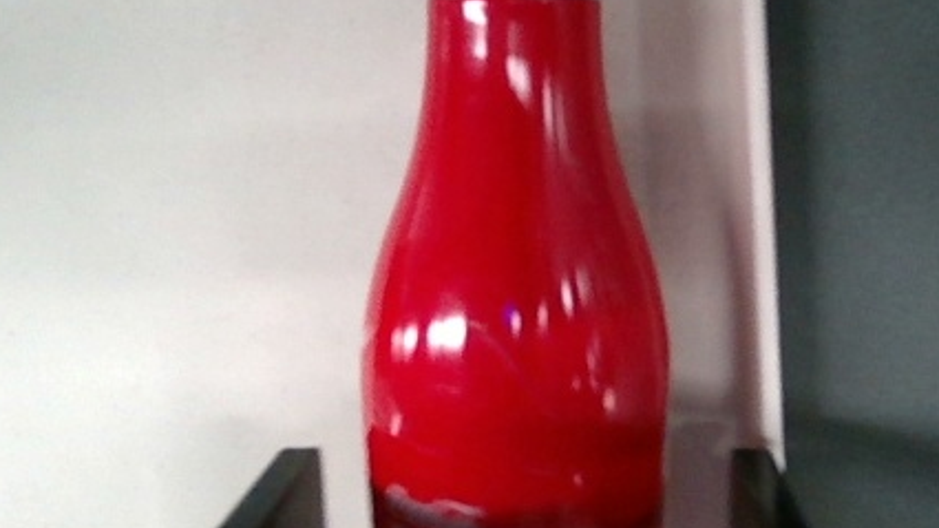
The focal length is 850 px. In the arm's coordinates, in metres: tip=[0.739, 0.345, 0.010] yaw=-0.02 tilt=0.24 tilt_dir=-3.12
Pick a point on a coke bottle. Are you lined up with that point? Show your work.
Coke bottle: at (513, 385)
Where the gripper would land: (515, 479)
Offset right in the picture ~ 0.007 m
Offset up in the picture ~ 0.026 m
Picture right, in the arm's axes = (cos(yaw), sin(yaw)) = (cos(-0.02), sin(-0.02)) = (1.000, -0.020)
Picture up, in the arm's axes = (-sin(yaw), cos(yaw)) = (0.020, 1.000)
Move = offset right * picture right + offset up * picture up = 0.007 * (1.000, -0.020) + 0.026 * (0.020, 1.000) = (0.008, 0.026) m
New position = tip + move = (0.739, 0.345) + (0.008, 0.026) = (0.747, 0.371) m
Distance to move = sqrt(0.008**2 + 0.026**2) = 0.027 m
Lined up (within 0.02 m)? 0.027 >= 0.02, so no
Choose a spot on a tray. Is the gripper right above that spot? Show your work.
Tray: at (118, 142)
Where the gripper would land: (515, 479)
Offset right in the picture ~ -0.100 m
Offset up in the picture ~ 0.059 m
Picture right, in the arm's axes = (cos(yaw), sin(yaw)) = (cos(-0.02), sin(-0.02)) = (1.000, -0.020)
Picture up, in the arm's axes = (-sin(yaw), cos(yaw)) = (0.020, 1.000)
Move = offset right * picture right + offset up * picture up = -0.100 * (1.000, -0.020) + 0.059 * (0.020, 1.000) = (-0.099, 0.061) m
New position = tip + move = (0.739, 0.345) + (-0.099, 0.061) = (0.640, 0.406) m
Distance to move = sqrt((-0.099)**2 + 0.061**2) = 0.116 m
Lined up (within 0.02 m)? 0.116 >= 0.02, so no
